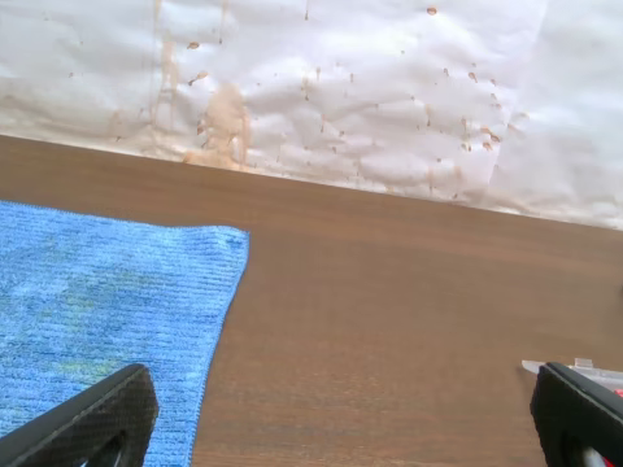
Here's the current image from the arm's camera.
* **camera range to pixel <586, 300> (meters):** 0.454
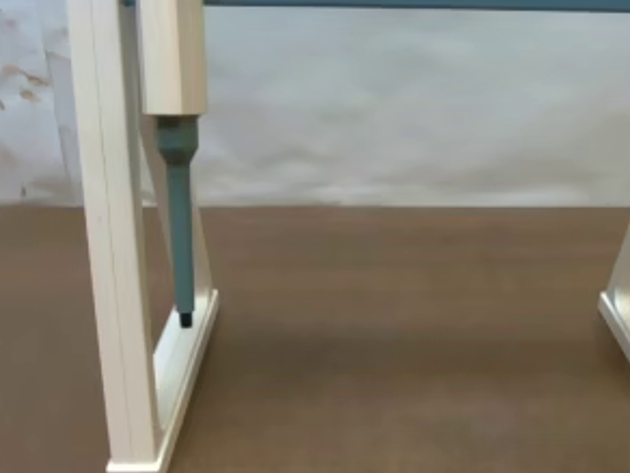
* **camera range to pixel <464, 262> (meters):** 0.534
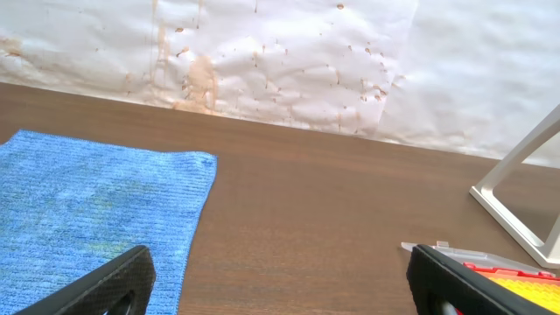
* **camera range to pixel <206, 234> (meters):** 0.321
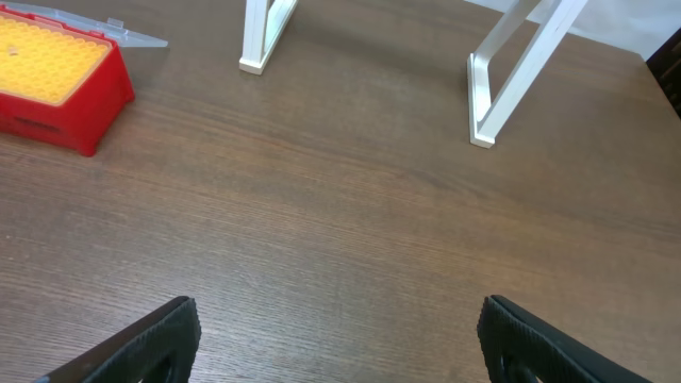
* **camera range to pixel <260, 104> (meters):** 0.374
